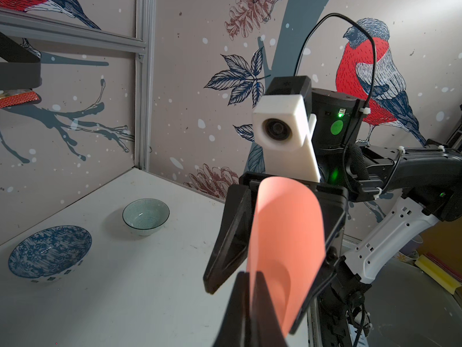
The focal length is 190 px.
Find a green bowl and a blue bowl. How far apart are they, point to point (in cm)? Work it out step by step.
Green bowl: pixel (145, 214), depth ≈ 56.7 cm
Blue bowl: pixel (50, 254), depth ≈ 41.8 cm
Difference in the image plane ≈ 13.2 cm
Depth difference = 56.7 - 41.8 = 14.9 cm
Straight-line distance = sqrt(difference in the image plane^2 + depth difference^2) = sqrt(13.2^2 + 14.9^2) = 19.9 cm
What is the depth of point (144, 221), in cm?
55.9
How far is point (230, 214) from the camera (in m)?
0.156
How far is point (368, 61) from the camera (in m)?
0.563
